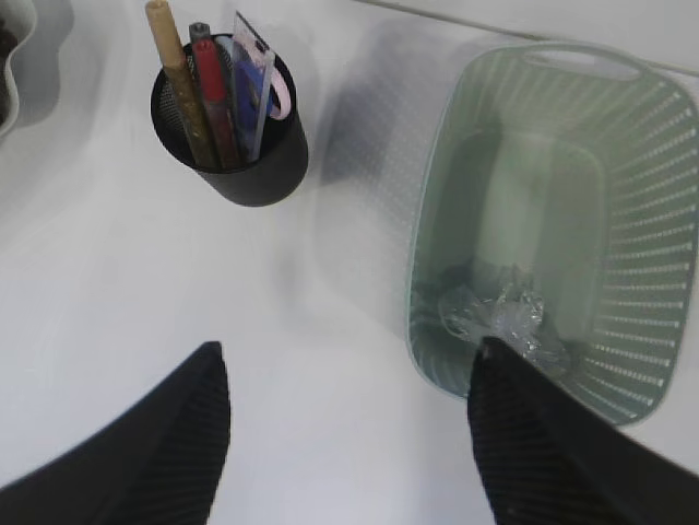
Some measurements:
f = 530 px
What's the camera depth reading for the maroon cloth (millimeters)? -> This photo doesn't show any maroon cloth.
How far is it from the surface at <316, 63> over to the crumpled plastic sheet located at <498, 316> (millimeters)? -> Around 233 mm, point to point.
